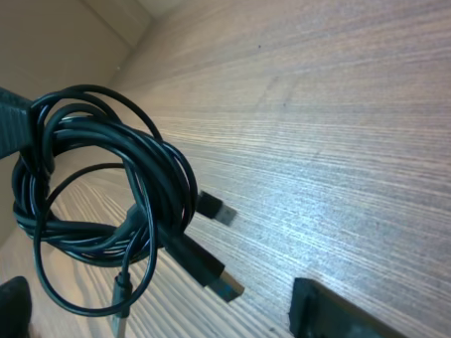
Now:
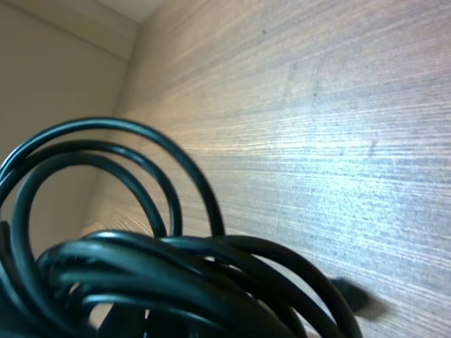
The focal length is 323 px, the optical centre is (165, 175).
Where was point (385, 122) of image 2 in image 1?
[332, 136]
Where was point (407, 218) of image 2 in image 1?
[326, 215]
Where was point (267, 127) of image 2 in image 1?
[237, 125]
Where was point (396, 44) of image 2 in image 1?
[359, 76]
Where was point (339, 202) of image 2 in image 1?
[276, 195]
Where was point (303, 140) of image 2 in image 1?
[263, 140]
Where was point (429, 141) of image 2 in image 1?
[360, 156]
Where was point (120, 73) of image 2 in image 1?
[121, 56]
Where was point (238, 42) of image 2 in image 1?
[235, 50]
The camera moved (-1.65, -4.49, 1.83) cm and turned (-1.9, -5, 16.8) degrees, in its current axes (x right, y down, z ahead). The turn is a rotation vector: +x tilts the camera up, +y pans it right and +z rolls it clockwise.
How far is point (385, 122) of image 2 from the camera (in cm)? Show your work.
Match in image 1: (332, 136)
Lens distortion: small
With the camera's turn undone = (332, 136) rotated by (1.9, 5, -16.8) degrees = (349, 69)
Parallax in y = 69 - 122 = -53 px
Pixels from centre = 69 - 175 = -106 px
Depth = (focal length * move down - pixels from centre * move ahead) / parallax = (323 * (-4.49) - (-106) * 1.83) / (-53) = (-1450.27 - (-193.98)) / (-53) = -1256.29 / (-53) = 23.7 cm
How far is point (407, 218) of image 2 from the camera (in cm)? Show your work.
Match in image 1: (326, 215)
Lens distortion: small
With the camera's turn undone = (326, 215) rotated by (1.9, 5, -16.8) degrees = (366, 151)
Parallax in y = 151 - 218 = -67 px
Pixels from centre = 151 - 175 = -24 px
Depth = (focal length * move down - pixels from centre * move ahead) / parallax = (323 * (-4.49) - (-24) * 1.83) / (-67) = (-1450.27 - (-43.92)) / (-67) = -1406.35 / (-67) = 21.0 cm
